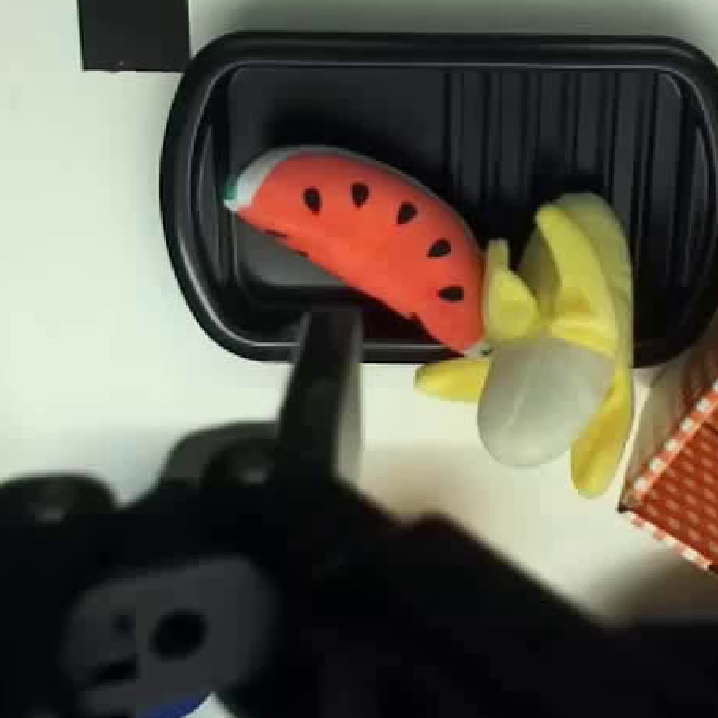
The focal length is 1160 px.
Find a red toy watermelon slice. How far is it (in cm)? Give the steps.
Position in the image: (379, 232)
Endpoints: (259, 158), (480, 294)
Size in pixels = sqrt((480 - 259)^2 + (294 - 158)^2) = 259 px
True size: about 11.1 cm
Distance = focal length * true size / size in pixels = 1160 * 11.1 / 259 = 49.7 cm
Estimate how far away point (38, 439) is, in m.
0.585
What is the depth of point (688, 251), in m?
0.527
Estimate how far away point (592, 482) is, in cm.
49.1
